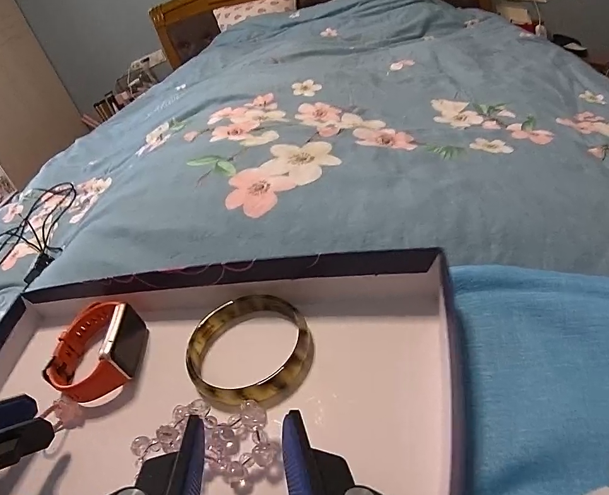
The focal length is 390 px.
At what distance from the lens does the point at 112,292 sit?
0.22 m

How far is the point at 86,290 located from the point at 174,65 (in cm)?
224.4

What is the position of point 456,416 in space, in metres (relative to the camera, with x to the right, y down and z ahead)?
(0.052, 0.052, 0.113)

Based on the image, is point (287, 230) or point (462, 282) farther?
point (287, 230)

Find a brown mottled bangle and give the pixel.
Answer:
[250, 358]

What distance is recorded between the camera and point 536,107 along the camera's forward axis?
57.8cm

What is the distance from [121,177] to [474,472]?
2.052 feet

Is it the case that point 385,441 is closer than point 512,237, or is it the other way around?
point 385,441

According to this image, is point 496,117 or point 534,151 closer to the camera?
point 534,151

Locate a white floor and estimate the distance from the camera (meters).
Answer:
(396, 399), 0.147 meters

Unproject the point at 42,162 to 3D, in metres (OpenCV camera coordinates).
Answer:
(-1.710, -0.674, 2.160)

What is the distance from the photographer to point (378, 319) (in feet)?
0.60

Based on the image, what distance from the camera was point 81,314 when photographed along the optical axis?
0.22 metres

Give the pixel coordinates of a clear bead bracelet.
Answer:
(231, 450)

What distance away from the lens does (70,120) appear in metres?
2.39

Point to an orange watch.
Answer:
(102, 352)

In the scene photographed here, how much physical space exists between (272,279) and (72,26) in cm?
283.3

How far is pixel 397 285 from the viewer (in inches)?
7.01

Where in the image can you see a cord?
[67, 412]

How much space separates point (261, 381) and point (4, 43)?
9.682 ft

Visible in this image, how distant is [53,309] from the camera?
245 millimetres

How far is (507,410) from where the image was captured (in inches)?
5.08
